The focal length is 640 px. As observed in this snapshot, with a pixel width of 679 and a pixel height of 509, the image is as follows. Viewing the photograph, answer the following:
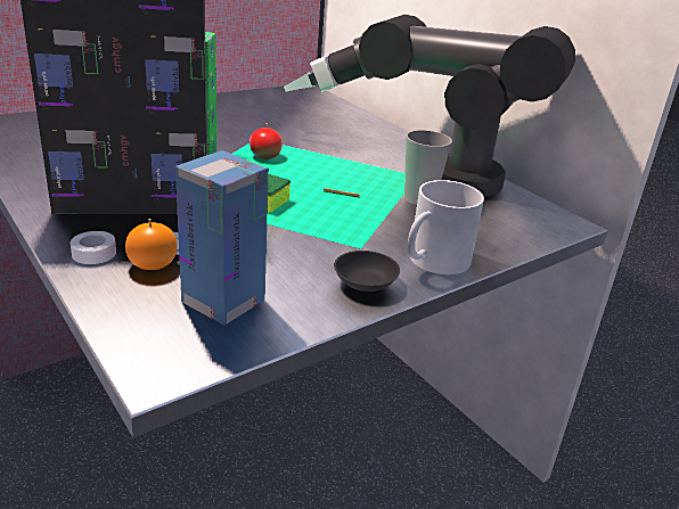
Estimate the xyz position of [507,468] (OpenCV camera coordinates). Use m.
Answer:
(0.365, 0.464, 1.391)

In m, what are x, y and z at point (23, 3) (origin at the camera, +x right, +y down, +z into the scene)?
(-0.384, -0.305, 0.796)

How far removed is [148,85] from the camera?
866 millimetres

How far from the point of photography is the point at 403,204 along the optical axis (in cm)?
106.1

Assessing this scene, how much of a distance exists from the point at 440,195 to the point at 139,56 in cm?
44.5

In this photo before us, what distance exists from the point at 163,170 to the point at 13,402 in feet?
2.75

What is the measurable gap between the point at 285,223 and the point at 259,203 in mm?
254

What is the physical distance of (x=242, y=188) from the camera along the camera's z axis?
0.68 meters

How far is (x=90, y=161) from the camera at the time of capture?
35.76 inches

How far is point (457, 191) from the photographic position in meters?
0.90

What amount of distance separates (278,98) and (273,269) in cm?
75.6

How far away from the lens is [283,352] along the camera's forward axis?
2.338 ft

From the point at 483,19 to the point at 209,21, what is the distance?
1.990 ft

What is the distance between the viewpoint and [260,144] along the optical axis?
1143 millimetres

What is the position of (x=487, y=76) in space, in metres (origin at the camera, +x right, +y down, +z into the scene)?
(0.237, -0.286, 1.007)

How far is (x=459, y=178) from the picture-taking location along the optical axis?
1093 mm

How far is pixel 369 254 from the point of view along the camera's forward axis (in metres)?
0.87
